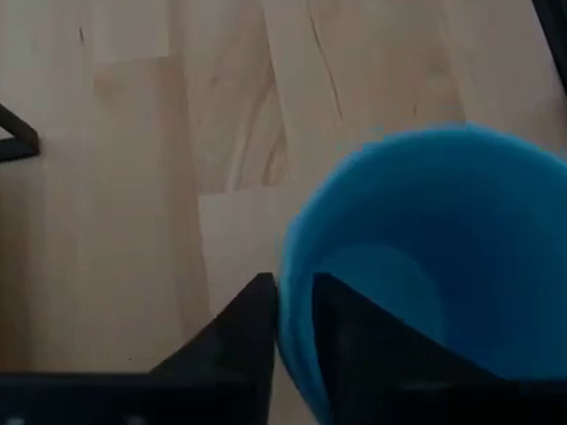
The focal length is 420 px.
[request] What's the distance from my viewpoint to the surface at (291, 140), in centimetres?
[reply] 21.3 cm.
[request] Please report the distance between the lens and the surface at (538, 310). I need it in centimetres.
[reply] 12.5 cm.
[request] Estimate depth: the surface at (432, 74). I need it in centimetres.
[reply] 22.9 cm.
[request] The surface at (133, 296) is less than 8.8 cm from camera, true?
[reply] No.
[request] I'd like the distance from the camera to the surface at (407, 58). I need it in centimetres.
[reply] 23.1 cm.
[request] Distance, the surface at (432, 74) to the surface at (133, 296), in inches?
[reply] 7.4 in.
